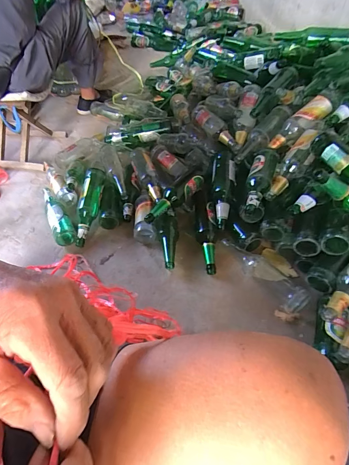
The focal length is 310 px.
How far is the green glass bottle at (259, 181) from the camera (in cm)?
92.0
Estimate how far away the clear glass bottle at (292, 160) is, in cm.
89.6
